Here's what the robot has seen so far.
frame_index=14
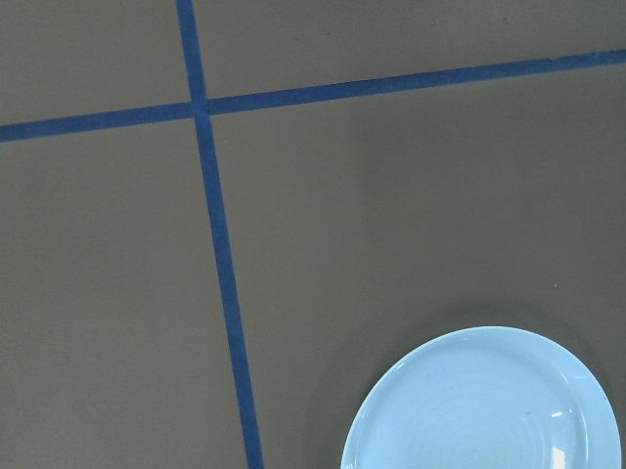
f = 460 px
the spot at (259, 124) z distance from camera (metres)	0.290
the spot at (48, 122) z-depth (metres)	0.276
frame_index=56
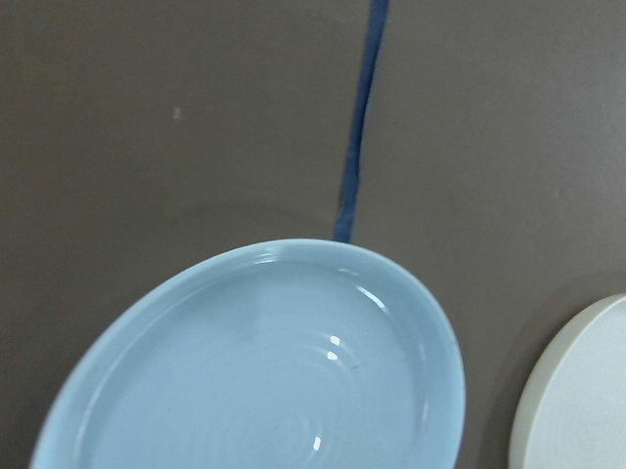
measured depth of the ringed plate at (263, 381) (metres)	0.195
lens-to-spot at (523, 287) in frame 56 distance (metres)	0.266
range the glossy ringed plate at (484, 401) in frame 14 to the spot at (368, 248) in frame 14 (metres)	0.128
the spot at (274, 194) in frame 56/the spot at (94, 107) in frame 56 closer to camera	spot at (94, 107) in frame 56
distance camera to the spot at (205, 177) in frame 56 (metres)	0.185
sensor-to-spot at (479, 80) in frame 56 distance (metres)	0.236
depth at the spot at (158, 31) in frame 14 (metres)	0.282
